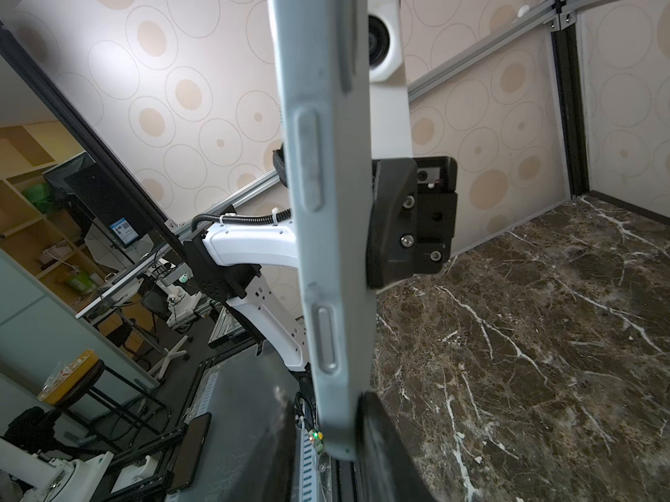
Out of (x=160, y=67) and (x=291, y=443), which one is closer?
(x=291, y=443)

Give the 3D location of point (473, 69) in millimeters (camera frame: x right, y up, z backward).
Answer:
(316, 387, -651)

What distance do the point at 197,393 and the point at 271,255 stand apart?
78.5 cm

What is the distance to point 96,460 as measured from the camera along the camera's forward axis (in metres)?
0.803

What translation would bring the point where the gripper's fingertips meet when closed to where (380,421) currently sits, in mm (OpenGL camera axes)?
(15, 6, 16)

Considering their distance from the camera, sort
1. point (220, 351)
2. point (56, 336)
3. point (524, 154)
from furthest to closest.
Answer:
point (56, 336) → point (220, 351) → point (524, 154)

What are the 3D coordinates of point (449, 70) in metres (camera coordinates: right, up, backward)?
(0.252, 0.372, -0.629)

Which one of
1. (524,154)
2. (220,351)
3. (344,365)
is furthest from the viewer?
(220,351)

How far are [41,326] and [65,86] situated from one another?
2.434m

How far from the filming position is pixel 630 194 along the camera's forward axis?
0.668 metres

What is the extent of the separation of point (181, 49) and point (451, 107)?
61.8 centimetres

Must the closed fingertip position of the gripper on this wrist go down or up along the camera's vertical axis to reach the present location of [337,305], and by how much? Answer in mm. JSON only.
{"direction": "up", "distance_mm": 38}

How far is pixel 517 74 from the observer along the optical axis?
2.176 feet

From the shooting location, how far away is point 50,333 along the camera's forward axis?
2.132m

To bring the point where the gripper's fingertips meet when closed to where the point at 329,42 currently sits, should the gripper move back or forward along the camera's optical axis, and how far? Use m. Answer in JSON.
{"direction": "back", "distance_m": 0.048}

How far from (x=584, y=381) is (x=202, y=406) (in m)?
0.914

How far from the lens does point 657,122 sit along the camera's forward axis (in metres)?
0.549

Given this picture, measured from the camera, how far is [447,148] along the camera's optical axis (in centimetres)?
72.6

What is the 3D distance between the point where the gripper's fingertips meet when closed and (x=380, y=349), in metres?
0.619

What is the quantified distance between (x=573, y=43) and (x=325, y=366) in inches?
34.36

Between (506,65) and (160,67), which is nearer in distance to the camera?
(160,67)

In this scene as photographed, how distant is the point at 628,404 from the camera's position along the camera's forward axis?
0.406 meters

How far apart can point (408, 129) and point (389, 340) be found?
594 millimetres

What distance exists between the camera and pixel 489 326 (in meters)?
0.591

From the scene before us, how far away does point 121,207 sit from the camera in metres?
0.813

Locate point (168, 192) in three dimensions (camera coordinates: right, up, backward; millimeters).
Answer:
(-434, 142, -715)

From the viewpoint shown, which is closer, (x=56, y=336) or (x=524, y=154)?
(x=524, y=154)
